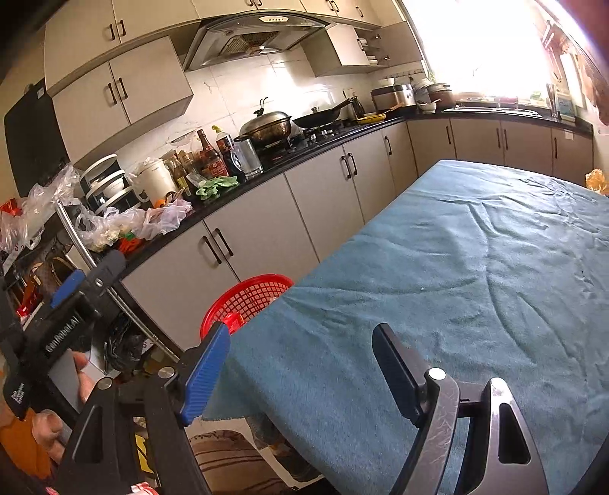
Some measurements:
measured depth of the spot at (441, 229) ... 0.30m
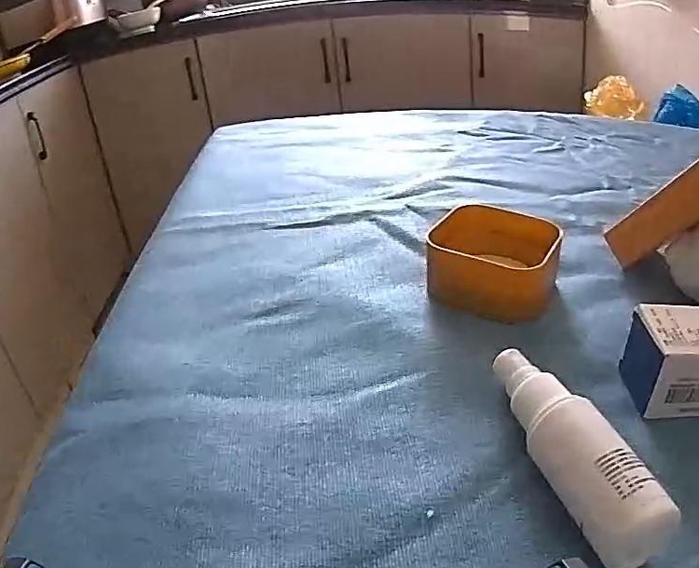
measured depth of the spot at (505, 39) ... 1.44m
